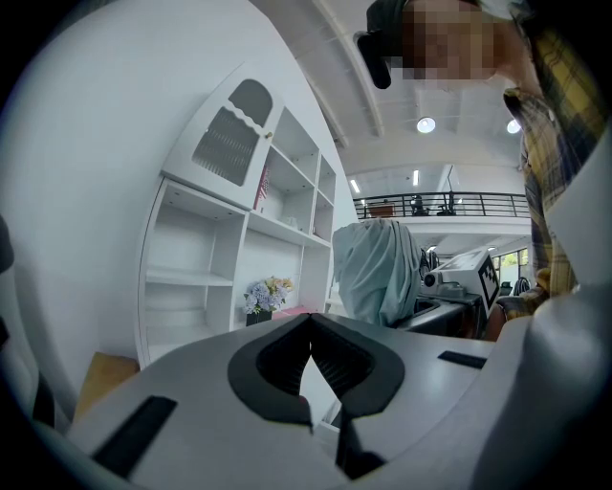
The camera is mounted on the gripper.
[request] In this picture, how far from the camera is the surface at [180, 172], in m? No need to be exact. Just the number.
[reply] 0.27
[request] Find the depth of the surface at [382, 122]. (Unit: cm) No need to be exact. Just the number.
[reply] 374
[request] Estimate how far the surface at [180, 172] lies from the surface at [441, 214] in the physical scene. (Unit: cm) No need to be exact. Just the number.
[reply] 530
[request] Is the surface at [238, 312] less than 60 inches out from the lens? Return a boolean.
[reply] True
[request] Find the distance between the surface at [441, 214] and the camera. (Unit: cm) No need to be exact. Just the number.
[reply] 333
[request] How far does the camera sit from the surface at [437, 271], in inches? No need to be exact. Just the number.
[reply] 6
